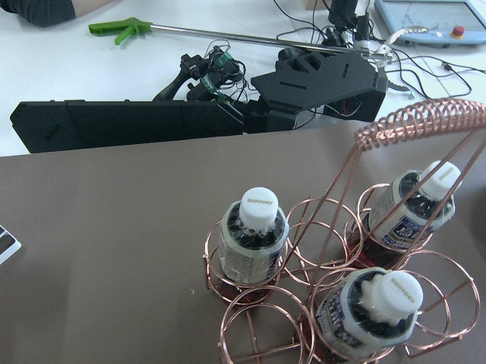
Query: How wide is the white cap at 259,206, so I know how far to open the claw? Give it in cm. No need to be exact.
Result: 3 cm.
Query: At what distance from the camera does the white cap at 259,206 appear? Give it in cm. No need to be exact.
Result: 28 cm.
